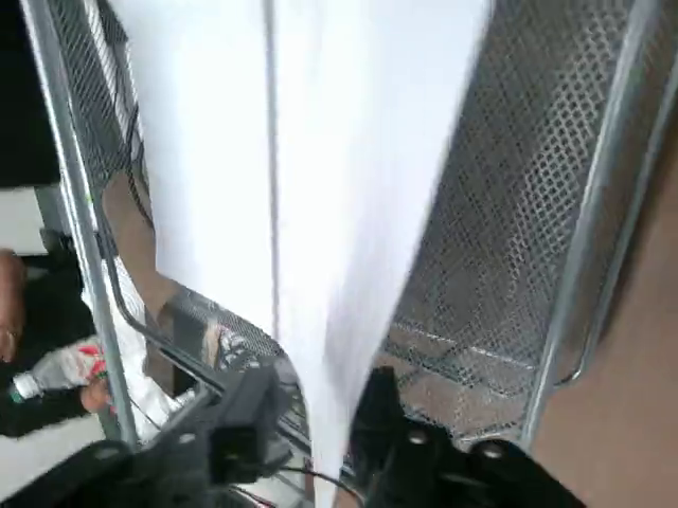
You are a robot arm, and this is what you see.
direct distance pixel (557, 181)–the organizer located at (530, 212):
1.1 inches
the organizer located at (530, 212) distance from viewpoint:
11.9 inches
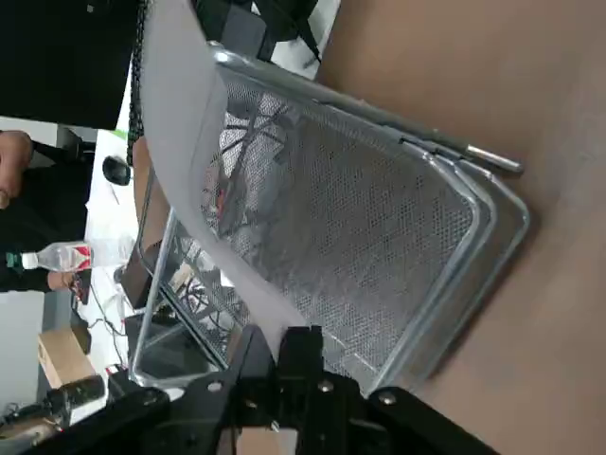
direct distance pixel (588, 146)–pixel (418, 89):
6.9 inches
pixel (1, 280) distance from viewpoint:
55.7 inches
